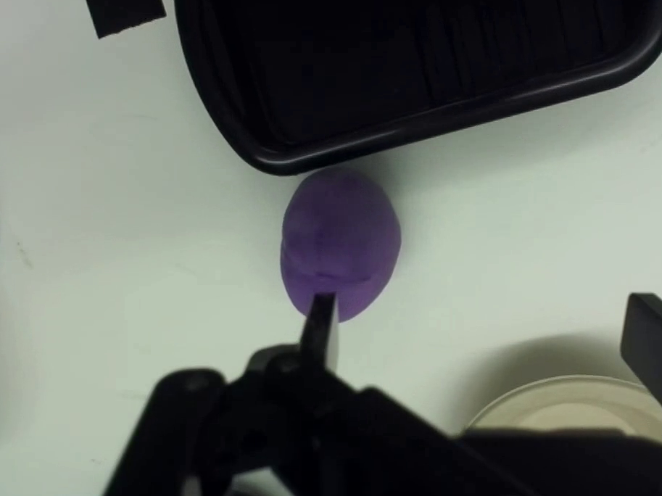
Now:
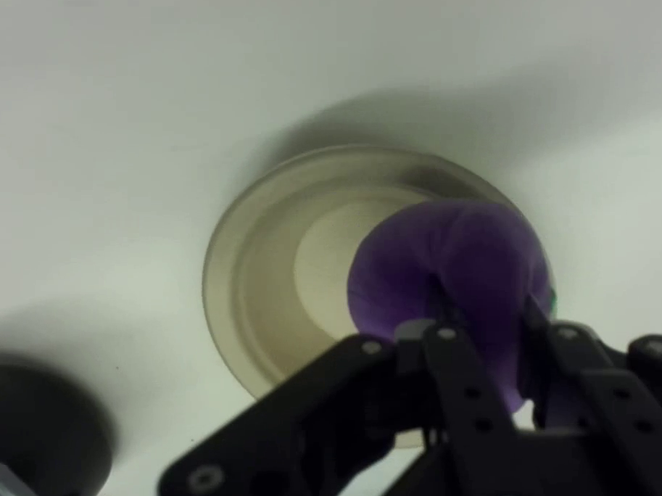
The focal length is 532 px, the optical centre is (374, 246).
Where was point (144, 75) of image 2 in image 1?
[425, 294]
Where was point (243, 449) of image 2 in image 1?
on the gripper
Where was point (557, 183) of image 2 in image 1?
out of view
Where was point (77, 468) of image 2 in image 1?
out of view
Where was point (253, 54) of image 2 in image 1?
[510, 292]
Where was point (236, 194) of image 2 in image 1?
[469, 383]
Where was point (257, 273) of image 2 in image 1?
hidden
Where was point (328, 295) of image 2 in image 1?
hidden
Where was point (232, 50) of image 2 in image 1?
[495, 287]
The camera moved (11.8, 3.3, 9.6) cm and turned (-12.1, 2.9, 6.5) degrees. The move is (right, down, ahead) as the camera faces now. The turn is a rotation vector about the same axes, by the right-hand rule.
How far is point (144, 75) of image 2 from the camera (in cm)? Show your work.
In image 1: (425, 294)
Lens distortion: small
With the camera's turn undone = (425, 294) rotated by (12.1, -2.9, -6.5) degrees = (397, 177)
Parallax in x = 397 - 144 = 253 px
Pixels from centre = 397 - 374 = 23 px
Depth = (focal length * move right - pixels from centre * move ahead) / parallax = (532 * 11.8 - 23 * 9.6) / 253 = (6277.6 - 220.8) / 253 = 6056.8 / 253 = 23.9 cm
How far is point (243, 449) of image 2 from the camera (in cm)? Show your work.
In image 1: it moves with the camera, so can't triangulate
Estimated depth: about 9.0 cm
